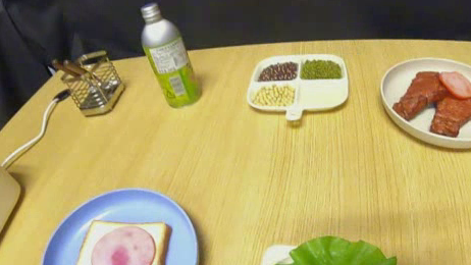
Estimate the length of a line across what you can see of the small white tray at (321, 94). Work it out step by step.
True span ≈ 15.7 cm
Opposite edges: (248, 87), (348, 87)
Span in the image = 348 − 248 = 100 px
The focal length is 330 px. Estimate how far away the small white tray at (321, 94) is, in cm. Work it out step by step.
Distance from the camera = focal length × true span / span in the image = 330 × 15.7 / 100 = 51.8 cm
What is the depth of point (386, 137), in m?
0.407
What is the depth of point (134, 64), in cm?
73.2
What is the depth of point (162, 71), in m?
0.500
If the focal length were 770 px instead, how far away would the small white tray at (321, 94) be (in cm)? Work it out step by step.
Distance from the camera = focal length × true span / span in the image = 770 × 15.7 / 100 = 120.9 cm
